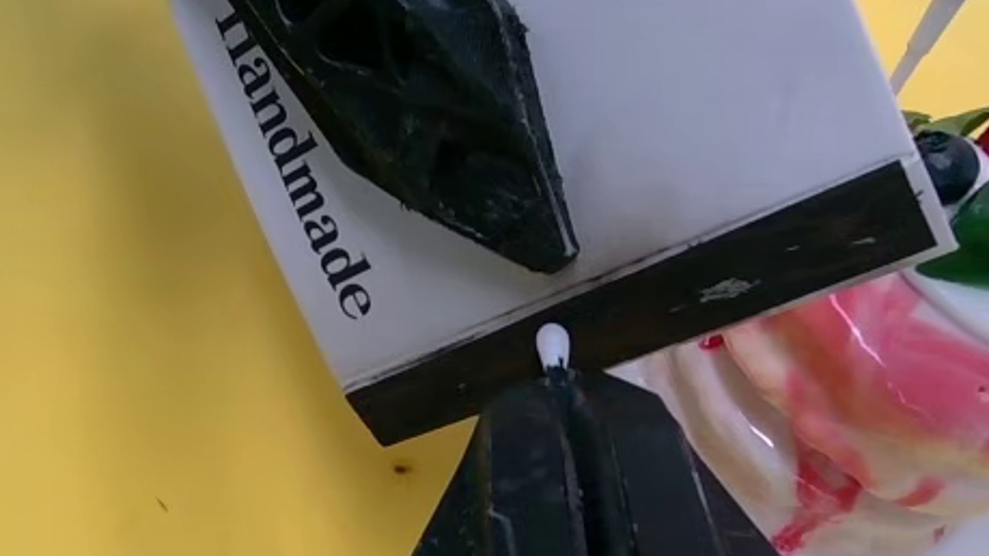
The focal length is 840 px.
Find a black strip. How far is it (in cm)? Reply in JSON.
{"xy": [862, 225], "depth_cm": 10.1}
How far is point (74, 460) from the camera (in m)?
0.169
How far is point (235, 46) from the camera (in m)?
0.111
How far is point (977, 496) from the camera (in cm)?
15.6
